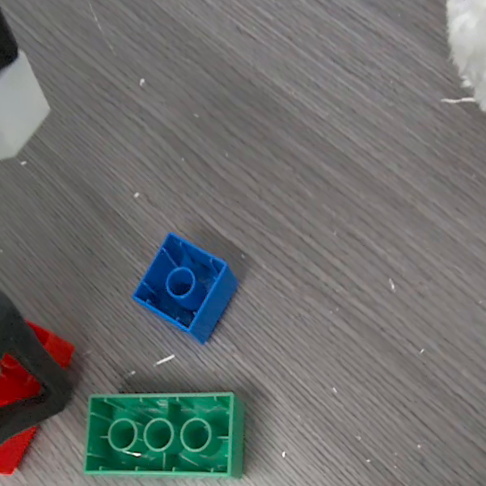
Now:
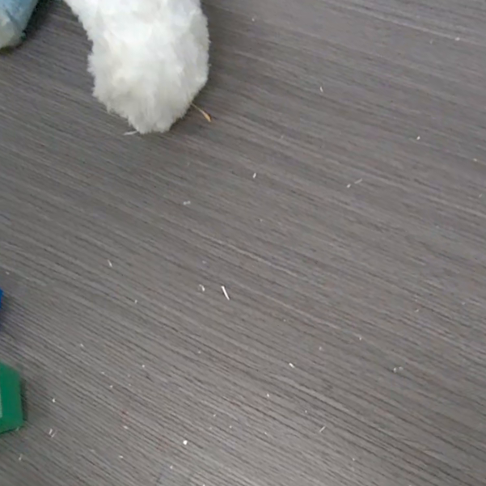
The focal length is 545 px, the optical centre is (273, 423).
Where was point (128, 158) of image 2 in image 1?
[442, 137]
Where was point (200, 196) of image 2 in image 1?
out of view
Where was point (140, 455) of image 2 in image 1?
out of view
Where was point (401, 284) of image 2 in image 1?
out of view
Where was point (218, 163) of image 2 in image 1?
out of view
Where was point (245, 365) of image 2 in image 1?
out of view
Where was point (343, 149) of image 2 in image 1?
out of view
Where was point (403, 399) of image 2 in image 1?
out of view
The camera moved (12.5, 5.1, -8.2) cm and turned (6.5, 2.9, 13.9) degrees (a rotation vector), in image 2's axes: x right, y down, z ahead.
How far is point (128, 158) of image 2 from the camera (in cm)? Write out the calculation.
Match in image 1: (442, 137)
Lens distortion: small, but non-square pixels can throw off triangulation
Depth ≈ 33.9 cm
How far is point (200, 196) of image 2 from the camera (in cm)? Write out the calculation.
Match in image 1: out of view, so can't triangulate
Depth ≈ 32.3 cm
